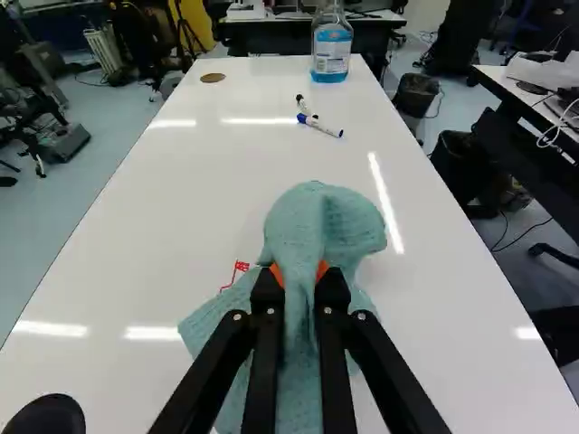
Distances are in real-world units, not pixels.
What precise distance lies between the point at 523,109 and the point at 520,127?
0.209 feet

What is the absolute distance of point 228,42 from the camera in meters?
2.18

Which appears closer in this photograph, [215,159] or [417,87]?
[215,159]

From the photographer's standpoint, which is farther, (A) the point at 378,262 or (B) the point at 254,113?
(B) the point at 254,113

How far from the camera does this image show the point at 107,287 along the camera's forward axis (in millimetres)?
261

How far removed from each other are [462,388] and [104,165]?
2284 millimetres

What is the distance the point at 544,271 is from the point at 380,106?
4.382ft

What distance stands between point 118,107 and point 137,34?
0.87 metres

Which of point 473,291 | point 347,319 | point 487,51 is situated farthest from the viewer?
point 487,51

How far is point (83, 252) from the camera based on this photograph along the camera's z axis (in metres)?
0.29

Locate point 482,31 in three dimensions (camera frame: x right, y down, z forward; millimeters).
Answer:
(2067, -2191, 2315)

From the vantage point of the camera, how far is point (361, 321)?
0.12 meters

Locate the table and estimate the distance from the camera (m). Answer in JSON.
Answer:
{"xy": [171, 262], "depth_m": 0.284}

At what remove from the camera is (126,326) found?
9.25 inches

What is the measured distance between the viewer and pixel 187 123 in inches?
19.56

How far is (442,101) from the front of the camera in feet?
7.61

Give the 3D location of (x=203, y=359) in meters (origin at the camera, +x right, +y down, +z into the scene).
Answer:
(-0.045, 0.063, 0.101)

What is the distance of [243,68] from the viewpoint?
0.72 meters
